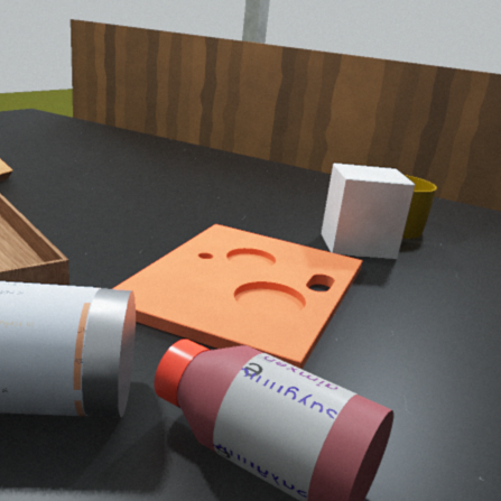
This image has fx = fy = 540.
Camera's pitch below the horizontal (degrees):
22°
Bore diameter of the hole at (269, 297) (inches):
2.0 inches
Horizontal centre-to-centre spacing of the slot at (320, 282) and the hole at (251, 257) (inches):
2.5 inches
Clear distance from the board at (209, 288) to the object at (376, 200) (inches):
0.7 inches
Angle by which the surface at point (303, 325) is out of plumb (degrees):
90°
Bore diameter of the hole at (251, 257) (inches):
1.6 inches
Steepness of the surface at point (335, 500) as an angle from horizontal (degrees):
88°
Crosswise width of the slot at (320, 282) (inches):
0.7 inches
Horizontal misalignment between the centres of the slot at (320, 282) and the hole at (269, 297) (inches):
2.0 inches
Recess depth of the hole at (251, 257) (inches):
0.2 inches
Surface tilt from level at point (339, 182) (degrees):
90°
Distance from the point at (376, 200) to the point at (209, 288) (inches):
7.0 inches
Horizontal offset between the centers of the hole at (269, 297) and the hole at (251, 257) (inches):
2.7 inches
